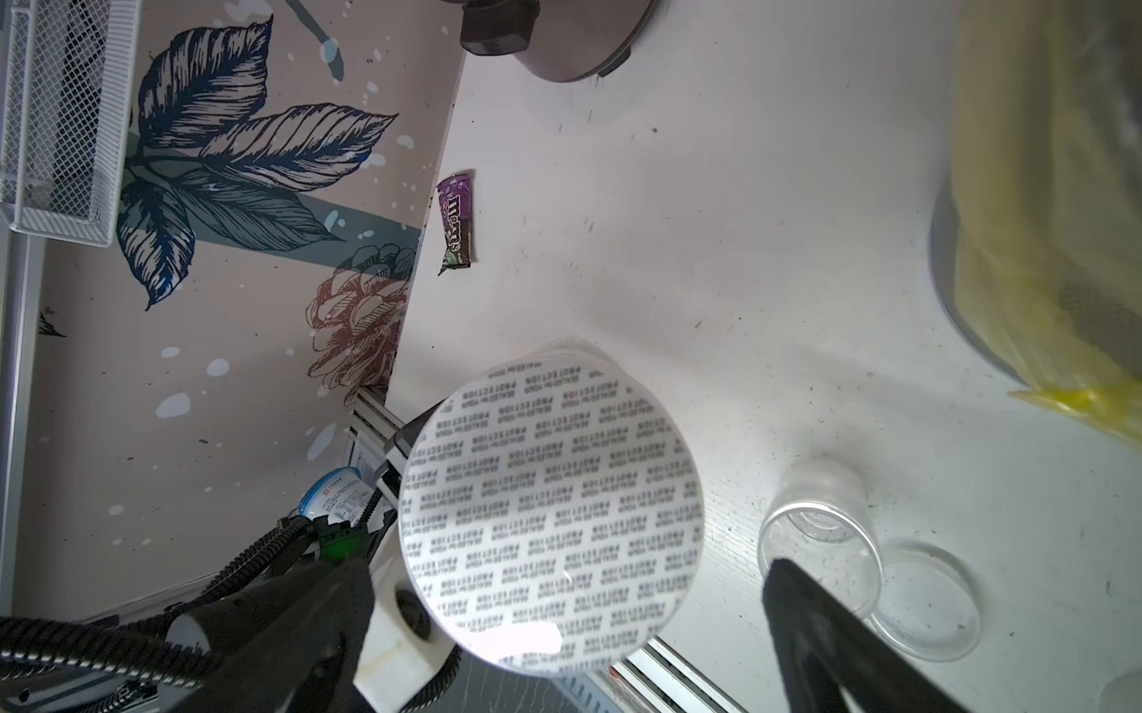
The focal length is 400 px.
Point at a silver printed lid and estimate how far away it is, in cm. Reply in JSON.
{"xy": [553, 488], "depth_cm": 10.9}
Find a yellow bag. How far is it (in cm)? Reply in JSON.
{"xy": [1029, 92], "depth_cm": 9.4}
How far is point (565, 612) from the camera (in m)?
0.110
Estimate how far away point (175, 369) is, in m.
0.492
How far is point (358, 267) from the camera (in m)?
0.622
